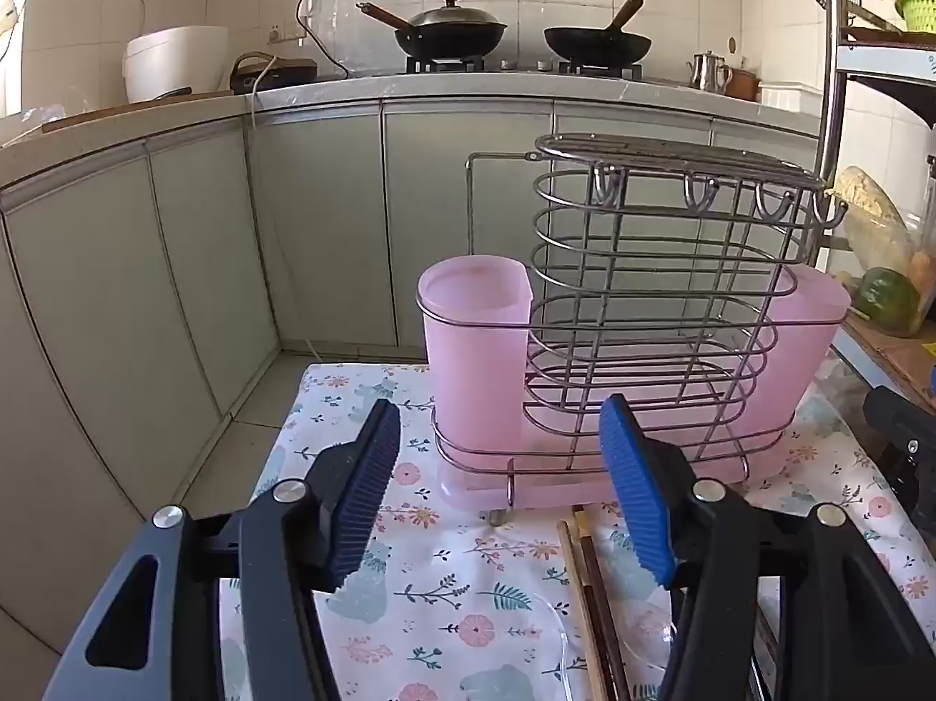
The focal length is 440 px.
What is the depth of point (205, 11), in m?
1.200
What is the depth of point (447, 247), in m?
1.077
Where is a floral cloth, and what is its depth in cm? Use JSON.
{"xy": [452, 629], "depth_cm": 20.0}
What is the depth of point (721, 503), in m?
0.067
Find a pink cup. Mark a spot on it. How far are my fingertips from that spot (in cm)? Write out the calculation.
Where the fingertips would meet: pixel (498, 407), depth ~ 13.1 cm
Pink cup: pixel (476, 364), depth ~ 22.6 cm
Ahead = object depth - fingertip depth = 22.6 - 13.1 = 9.5 cm
Right of the fingertips ~ -1.1 cm
Down from the fingertips ~ 0.2 cm
Total distance = sqrt(ahead**2 + right**2 + down**2) = sqrt(9.5**2 + (-1.1)**2 + 0.2**2) = 9.6 cm
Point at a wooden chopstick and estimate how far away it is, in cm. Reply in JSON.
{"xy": [568, 554], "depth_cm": 24.0}
